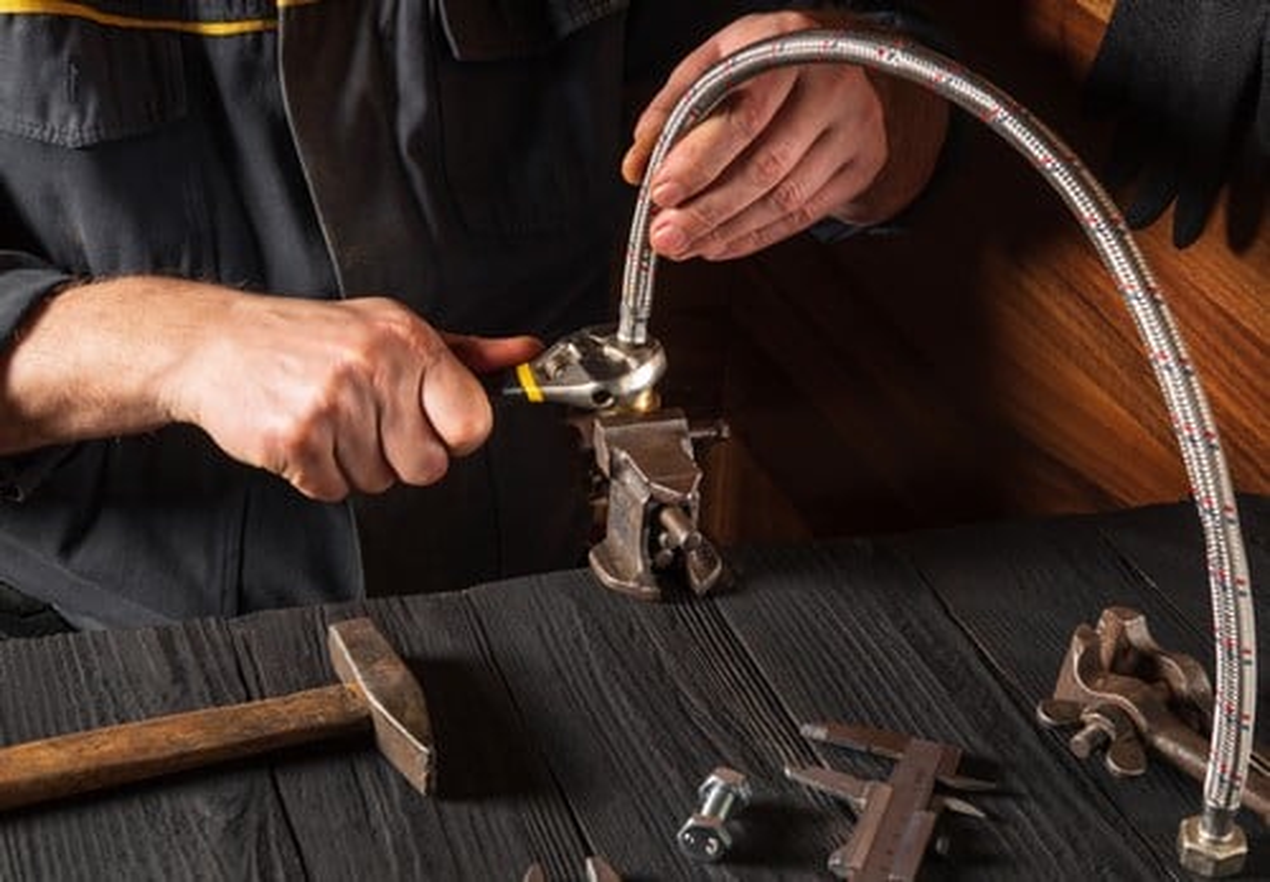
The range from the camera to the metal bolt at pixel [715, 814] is 1.18 m.
